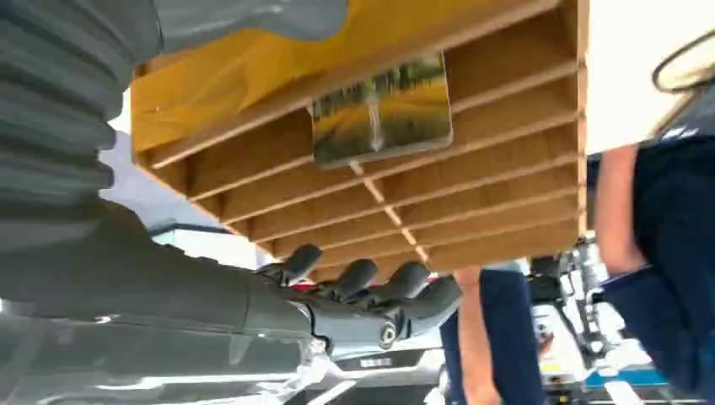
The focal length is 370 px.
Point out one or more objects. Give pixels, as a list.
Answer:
- box [506, 126]

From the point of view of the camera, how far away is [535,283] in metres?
1.80
